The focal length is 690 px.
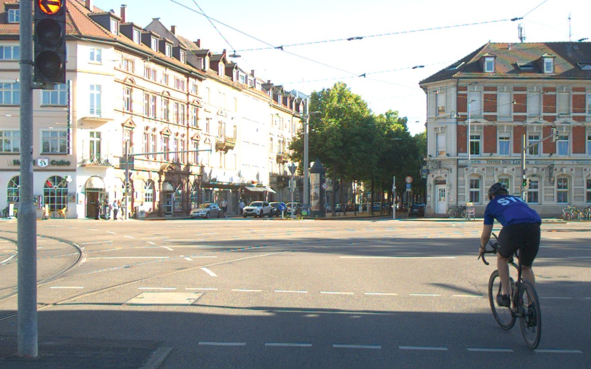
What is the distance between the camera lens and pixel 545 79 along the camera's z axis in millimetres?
57076

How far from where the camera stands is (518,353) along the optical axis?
272 inches

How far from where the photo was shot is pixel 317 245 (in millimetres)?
20178

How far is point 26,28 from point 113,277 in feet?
21.9

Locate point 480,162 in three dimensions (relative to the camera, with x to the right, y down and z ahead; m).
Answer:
(15.49, -1.76, 57.44)

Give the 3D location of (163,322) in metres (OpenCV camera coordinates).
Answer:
(-1.51, 1.51, 7.93)

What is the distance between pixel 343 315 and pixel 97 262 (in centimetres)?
799

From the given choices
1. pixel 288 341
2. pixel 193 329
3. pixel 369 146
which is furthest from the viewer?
pixel 369 146

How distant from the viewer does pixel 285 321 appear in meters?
8.12

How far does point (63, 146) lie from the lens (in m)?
58.0

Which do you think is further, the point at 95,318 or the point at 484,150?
the point at 484,150

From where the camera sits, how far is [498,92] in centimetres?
5766

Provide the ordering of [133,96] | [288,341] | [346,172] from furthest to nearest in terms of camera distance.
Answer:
1. [346,172]
2. [133,96]
3. [288,341]

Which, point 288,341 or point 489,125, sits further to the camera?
point 489,125

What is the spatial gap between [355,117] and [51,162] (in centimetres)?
2878

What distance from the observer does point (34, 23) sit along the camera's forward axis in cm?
624

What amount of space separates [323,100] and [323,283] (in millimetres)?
57677

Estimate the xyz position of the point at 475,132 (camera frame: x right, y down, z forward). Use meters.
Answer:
(15.15, -4.21, 57.81)

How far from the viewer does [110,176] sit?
59.0 meters

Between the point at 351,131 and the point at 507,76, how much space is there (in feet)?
54.5

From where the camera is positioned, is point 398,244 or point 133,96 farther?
point 133,96

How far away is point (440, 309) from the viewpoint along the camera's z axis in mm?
9222

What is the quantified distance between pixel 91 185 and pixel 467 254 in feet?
149
